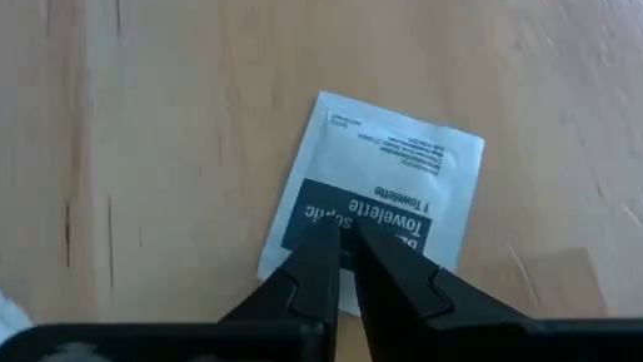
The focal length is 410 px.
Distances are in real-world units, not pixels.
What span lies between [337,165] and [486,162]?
3.9 centimetres

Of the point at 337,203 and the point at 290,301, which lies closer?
the point at 290,301

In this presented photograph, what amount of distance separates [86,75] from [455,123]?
0.344ft

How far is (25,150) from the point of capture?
0.111 meters

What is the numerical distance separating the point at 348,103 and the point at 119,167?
65 millimetres

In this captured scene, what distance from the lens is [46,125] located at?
0.370 feet

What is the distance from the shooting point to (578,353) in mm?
37

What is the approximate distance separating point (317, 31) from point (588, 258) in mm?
92

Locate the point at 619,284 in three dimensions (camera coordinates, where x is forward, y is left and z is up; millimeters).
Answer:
(97, -71, -25)

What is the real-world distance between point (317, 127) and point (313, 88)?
0.012 m

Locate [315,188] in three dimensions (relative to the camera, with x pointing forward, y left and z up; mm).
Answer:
(106, 2, -2)

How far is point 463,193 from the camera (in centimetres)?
10.6

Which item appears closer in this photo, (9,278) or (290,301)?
(290,301)

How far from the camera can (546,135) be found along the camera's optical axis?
0.356ft

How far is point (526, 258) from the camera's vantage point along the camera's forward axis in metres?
0.099

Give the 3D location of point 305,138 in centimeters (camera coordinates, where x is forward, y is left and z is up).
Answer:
(11.0, 0.4, 1.1)

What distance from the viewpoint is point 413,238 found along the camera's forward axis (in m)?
0.103

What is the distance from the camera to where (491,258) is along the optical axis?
0.329 ft

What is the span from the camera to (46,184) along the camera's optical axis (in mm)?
109

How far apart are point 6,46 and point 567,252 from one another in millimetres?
164
